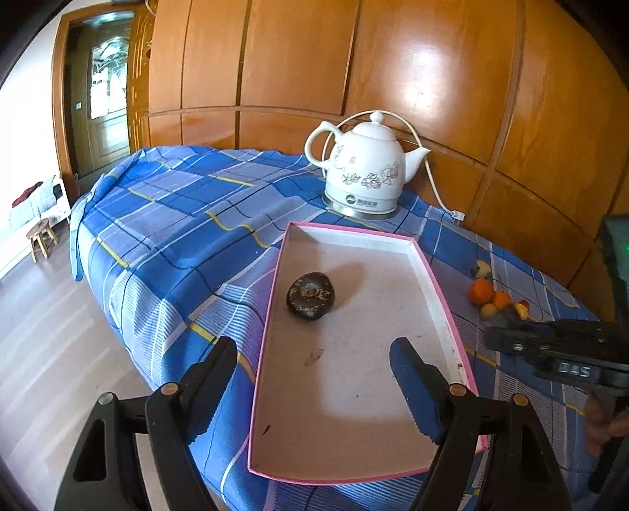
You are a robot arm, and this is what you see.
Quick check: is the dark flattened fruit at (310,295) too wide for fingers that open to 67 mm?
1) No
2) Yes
1)
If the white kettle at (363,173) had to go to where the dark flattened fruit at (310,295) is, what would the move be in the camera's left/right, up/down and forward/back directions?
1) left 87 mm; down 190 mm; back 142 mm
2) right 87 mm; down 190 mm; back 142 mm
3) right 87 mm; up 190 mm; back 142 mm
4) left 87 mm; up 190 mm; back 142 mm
1)
